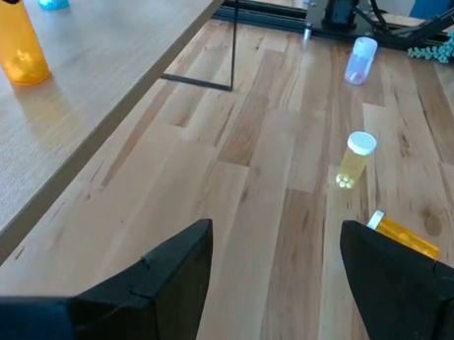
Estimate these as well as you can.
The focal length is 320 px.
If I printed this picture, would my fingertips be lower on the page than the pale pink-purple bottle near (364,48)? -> yes
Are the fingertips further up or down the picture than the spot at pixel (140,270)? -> up
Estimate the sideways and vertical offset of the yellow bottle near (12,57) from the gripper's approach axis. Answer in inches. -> left by 5.8 in, up by 2.3 in
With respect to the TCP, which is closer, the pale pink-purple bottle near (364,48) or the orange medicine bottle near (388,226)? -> the orange medicine bottle
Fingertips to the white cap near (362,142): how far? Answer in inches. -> 9.0 in
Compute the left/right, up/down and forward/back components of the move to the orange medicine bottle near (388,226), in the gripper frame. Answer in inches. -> right by 4.5 in, down by 3.4 in, forward by 6.6 in
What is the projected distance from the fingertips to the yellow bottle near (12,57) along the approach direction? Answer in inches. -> 3.6 in
